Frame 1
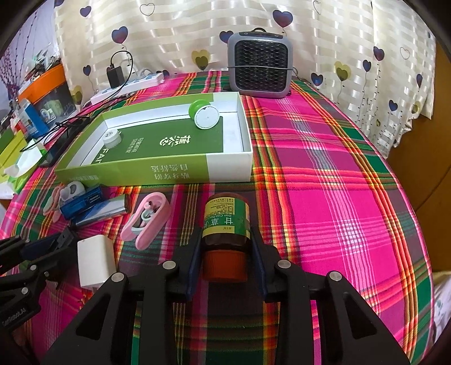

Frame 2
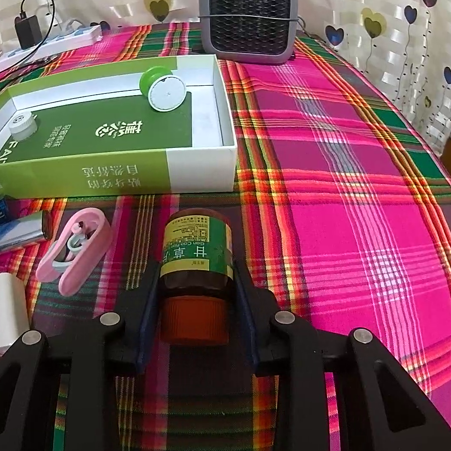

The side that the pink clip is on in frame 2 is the left.
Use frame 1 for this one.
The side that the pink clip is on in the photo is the left.
